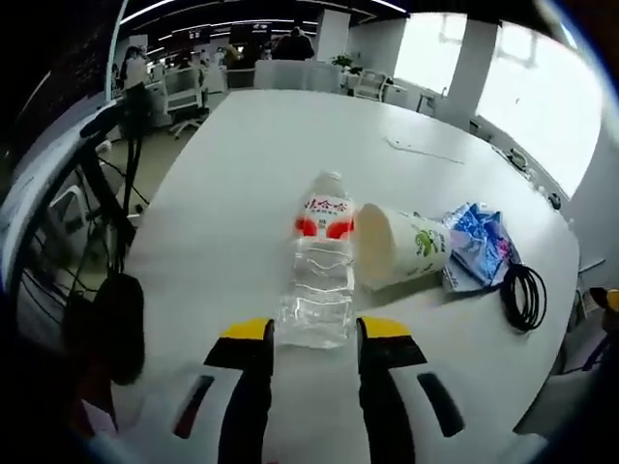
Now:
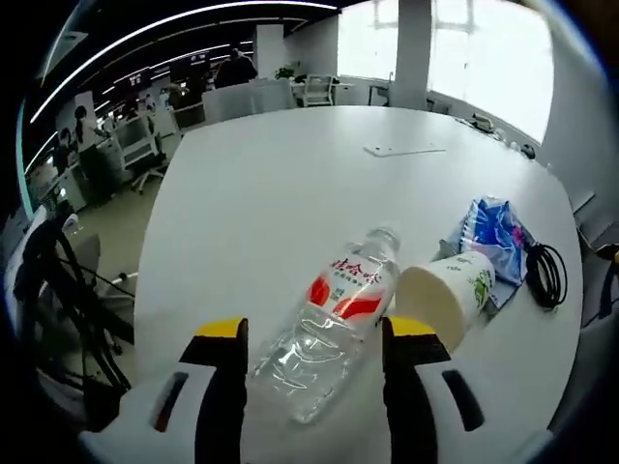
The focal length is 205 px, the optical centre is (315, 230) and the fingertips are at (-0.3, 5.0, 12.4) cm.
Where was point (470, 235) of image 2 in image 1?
[449, 224]
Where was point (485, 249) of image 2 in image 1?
[457, 236]
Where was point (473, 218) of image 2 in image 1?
[459, 215]
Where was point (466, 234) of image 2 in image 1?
[445, 223]
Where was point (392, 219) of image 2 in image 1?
[383, 193]
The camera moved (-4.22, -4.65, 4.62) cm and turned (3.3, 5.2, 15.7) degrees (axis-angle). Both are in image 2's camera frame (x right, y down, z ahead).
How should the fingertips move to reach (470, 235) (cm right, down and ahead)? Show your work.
In image 1: (449, 224)
Lens distortion: too large to triangulate
Depth by eye ≈ 20.3 cm
Right of the camera ≈ 19.5 cm
Down from the camera ≈ 0.6 cm
From the fingertips = (right, down, depth) - fingertips = (19.5, 0.6, 20.3) - (-0.3, 5.0, 12.4) = (19.8, -4.4, 7.9) cm
Would the fingertips close on that exact spot? no
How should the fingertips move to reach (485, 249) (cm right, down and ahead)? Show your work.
In image 1: (457, 236)
Lens distortion: too large to triangulate
Depth by eye ≈ 17.0 cm
Right of the camera ≈ 19.0 cm
Down from the camera ≈ 2.2 cm
From the fingertips = (right, down, depth) - fingertips = (19.0, 2.2, 17.0) - (-0.3, 5.0, 12.4) = (19.3, -2.8, 4.6) cm
Would the fingertips close on that exact spot? no
